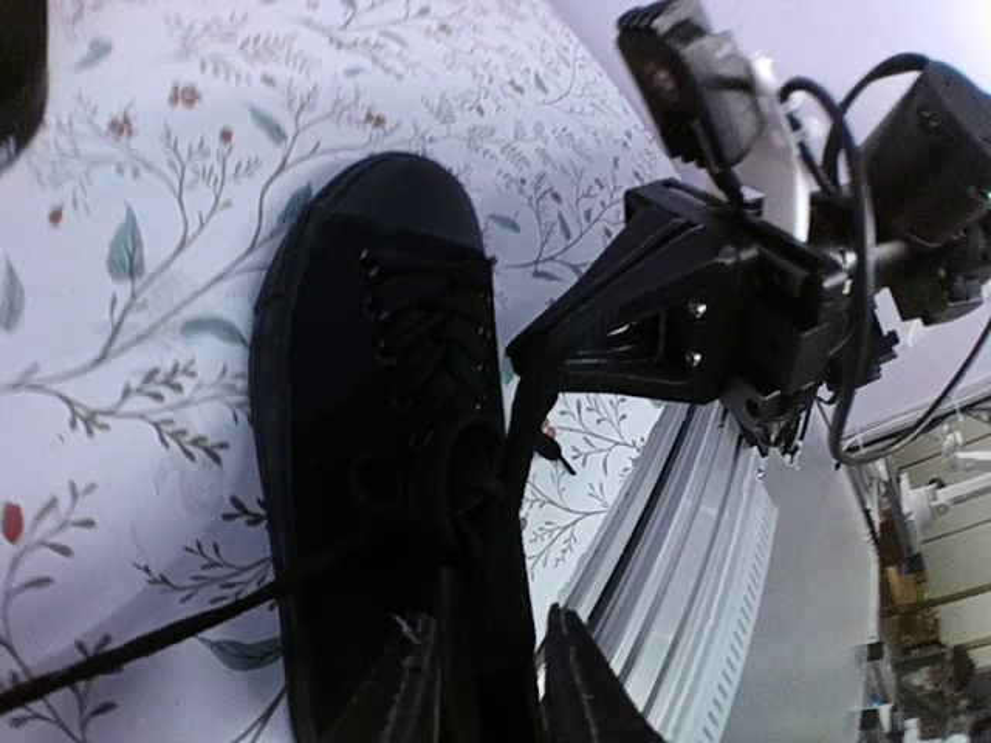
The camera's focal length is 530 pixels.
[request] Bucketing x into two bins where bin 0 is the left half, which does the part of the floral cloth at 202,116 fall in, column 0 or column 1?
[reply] column 0
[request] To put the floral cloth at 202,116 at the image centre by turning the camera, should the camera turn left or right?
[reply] left
